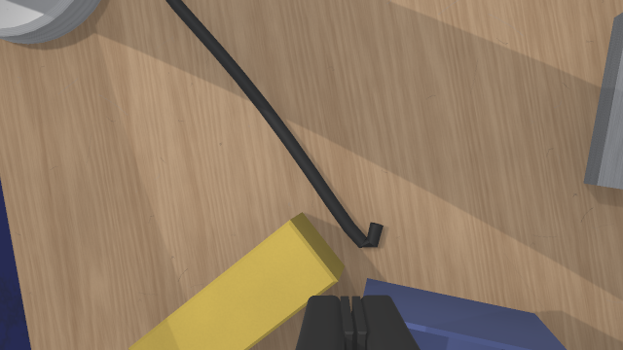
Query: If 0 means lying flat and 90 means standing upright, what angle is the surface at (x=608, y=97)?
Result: 89 degrees
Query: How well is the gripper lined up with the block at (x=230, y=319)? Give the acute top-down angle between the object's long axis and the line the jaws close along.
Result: 38 degrees
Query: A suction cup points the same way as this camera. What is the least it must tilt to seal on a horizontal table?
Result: 9 degrees
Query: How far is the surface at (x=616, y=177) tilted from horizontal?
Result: 0 degrees
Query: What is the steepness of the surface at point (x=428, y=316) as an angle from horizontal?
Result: 90 degrees
